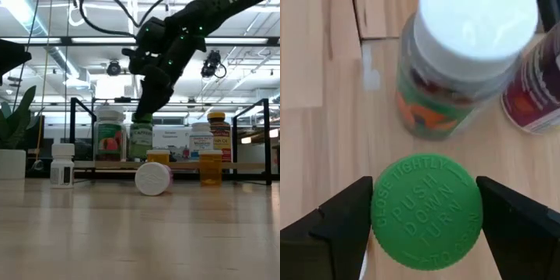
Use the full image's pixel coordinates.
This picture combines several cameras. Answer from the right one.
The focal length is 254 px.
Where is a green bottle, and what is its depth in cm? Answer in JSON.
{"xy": [426, 212], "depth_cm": 9.3}
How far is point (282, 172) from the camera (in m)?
0.238
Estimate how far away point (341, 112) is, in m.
0.254
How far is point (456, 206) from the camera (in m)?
0.094
